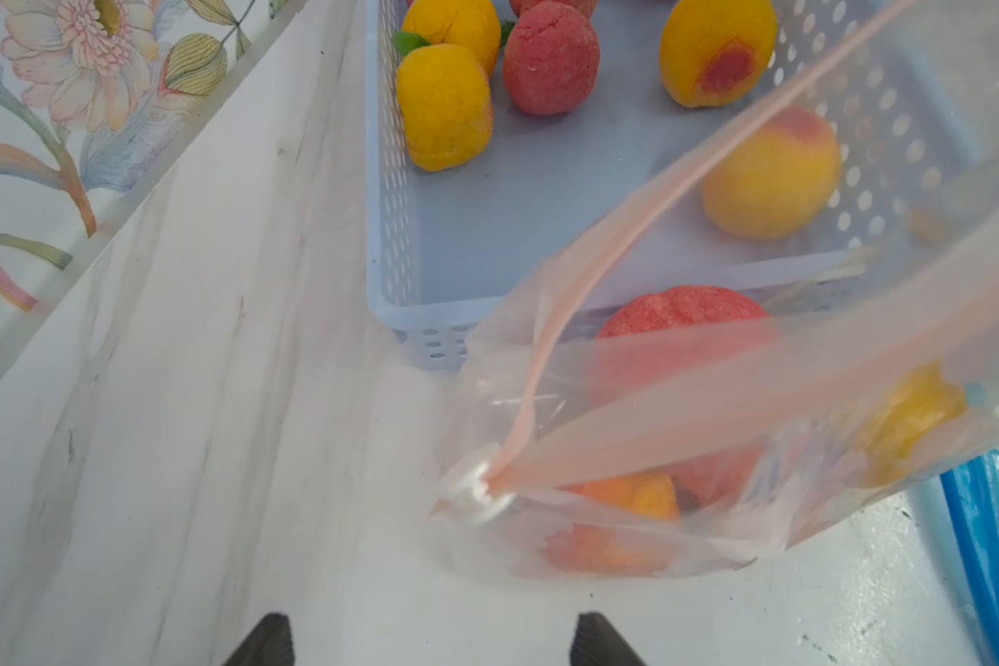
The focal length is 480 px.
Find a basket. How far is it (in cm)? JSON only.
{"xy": [465, 229], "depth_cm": 30.1}
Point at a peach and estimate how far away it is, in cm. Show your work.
Pixel: (773, 181)
Edge pixels: (744, 142), (811, 220)
Span in pixels = √((811 − 744)² + (220 − 142)²) = 103 px
Actual span ≈ 5.0 cm
Depth = focal length × actual span ÷ span in pixels = 480 × 5.0 ÷ 103 = 23.3 cm
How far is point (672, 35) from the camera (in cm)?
28.3
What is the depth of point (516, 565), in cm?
23.5
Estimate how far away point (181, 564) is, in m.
0.258
